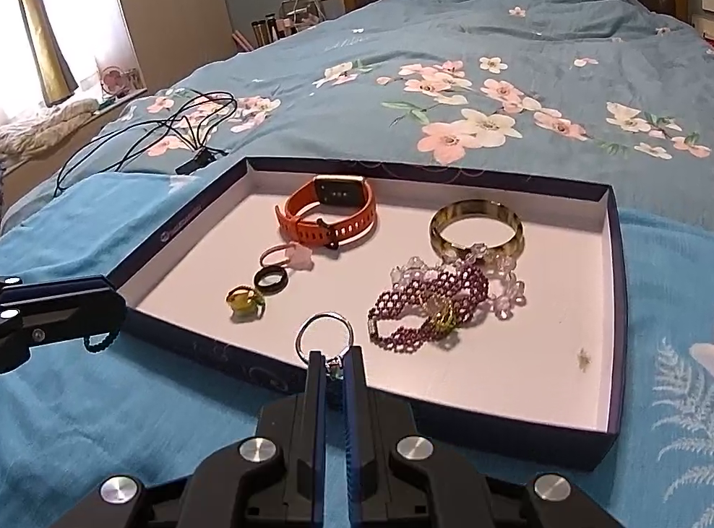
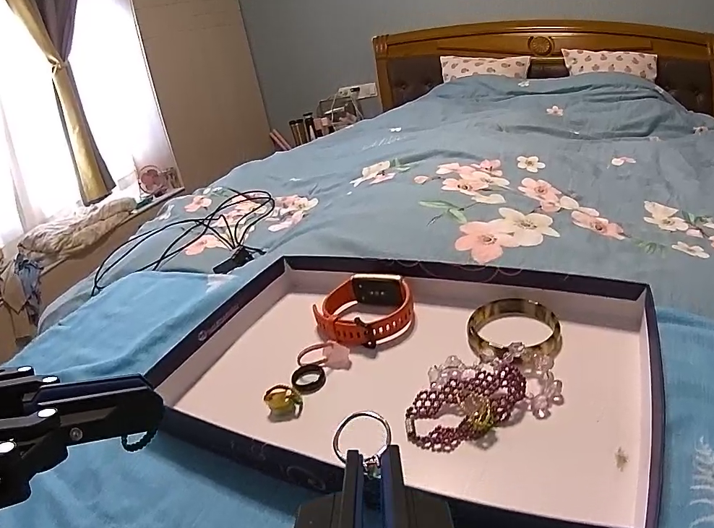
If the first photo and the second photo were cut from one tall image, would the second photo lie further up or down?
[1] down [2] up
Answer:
2
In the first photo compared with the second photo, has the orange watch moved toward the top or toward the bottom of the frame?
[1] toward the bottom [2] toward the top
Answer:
2
